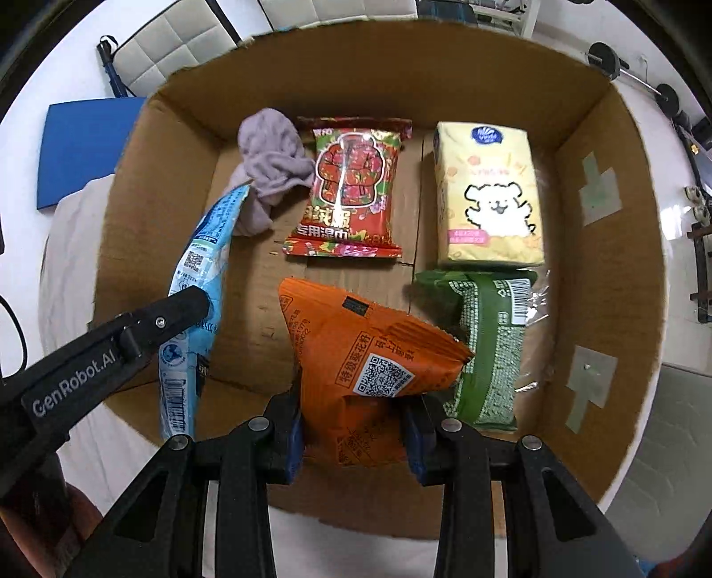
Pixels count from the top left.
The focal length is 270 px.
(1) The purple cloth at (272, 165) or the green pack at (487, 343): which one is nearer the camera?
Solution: green pack
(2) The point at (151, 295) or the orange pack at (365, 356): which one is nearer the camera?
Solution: orange pack at (365, 356)
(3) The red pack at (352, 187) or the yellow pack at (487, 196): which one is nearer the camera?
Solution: yellow pack
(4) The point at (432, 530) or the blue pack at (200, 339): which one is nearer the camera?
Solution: point at (432, 530)
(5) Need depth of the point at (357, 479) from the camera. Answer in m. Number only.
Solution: 0.116
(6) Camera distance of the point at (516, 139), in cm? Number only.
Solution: 11.3
